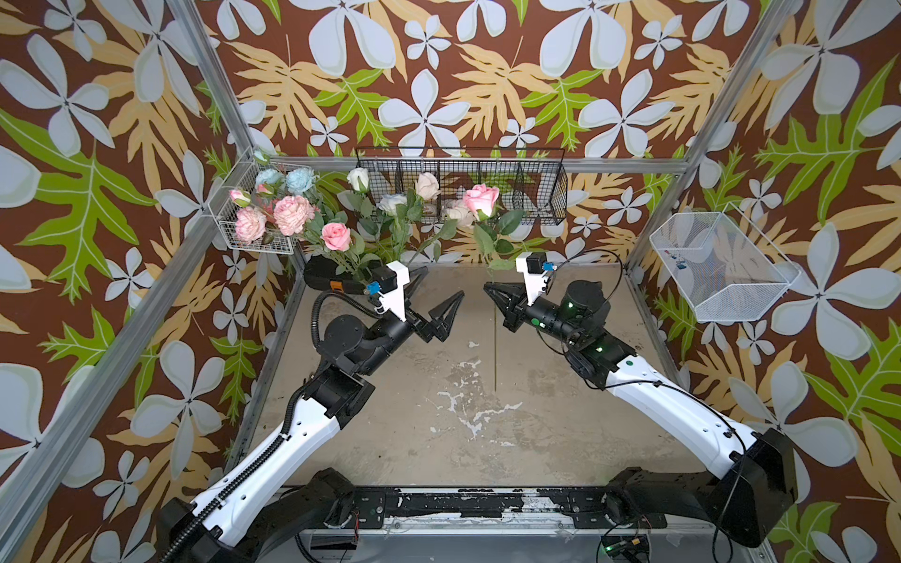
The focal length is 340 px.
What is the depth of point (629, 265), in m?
1.248
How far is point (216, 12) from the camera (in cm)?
71.2
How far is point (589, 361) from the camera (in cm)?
56.1
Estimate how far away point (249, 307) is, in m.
0.952
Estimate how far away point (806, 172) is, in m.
0.643
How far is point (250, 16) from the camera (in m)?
0.715
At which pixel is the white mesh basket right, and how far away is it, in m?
(725, 271), 0.834 m
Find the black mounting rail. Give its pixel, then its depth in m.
(361, 507), 0.755 m
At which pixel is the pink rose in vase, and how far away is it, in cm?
(338, 237), 64.7 cm
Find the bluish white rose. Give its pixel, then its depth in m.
(388, 202), 0.816 m
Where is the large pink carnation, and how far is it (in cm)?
(292, 213), 62.4 cm
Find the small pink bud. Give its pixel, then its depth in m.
(240, 197), 0.584 m
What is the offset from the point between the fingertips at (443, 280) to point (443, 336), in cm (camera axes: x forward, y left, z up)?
-4.2, 0.0, -9.4
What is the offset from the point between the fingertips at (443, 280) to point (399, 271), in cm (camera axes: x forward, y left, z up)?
-9.4, 6.5, 0.7
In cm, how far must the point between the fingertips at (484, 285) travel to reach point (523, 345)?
14.0
